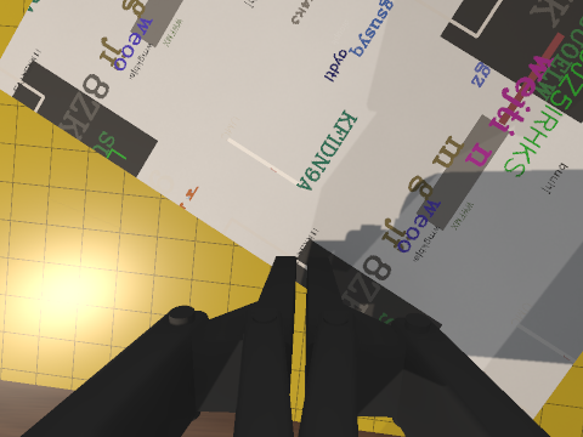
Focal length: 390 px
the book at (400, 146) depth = 11 centimetres
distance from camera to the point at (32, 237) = 16 centimetres
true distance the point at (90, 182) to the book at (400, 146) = 12 centimetres
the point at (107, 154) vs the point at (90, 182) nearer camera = the point at (107, 154)
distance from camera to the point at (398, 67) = 11 centimetres
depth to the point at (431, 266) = 11 centimetres
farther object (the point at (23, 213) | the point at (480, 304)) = the point at (23, 213)
